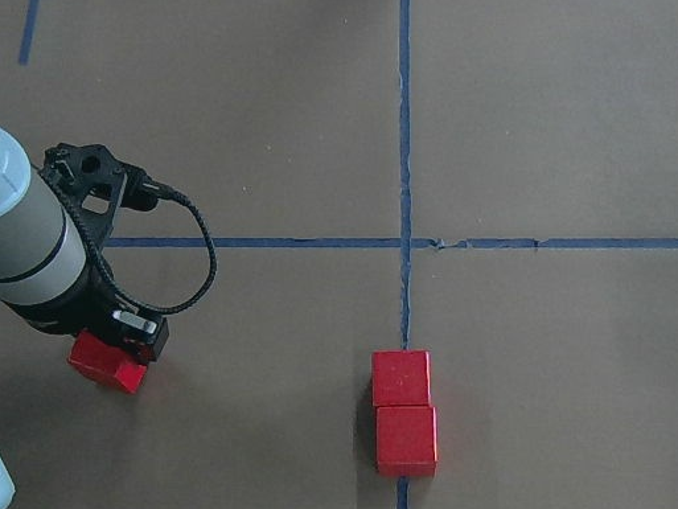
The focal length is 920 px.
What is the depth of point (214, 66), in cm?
97.0
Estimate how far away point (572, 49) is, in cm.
97.8
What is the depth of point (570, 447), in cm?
82.7
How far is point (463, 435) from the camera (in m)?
0.830
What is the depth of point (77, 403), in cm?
83.4
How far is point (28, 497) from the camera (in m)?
0.804
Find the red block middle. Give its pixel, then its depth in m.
(399, 376), 0.794 m
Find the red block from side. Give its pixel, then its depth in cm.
(406, 435), 77.9 cm
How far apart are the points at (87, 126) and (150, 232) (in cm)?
14.0
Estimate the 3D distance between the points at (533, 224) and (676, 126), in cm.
18.8
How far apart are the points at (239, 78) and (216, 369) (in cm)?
32.4
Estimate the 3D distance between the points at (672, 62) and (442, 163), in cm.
27.3
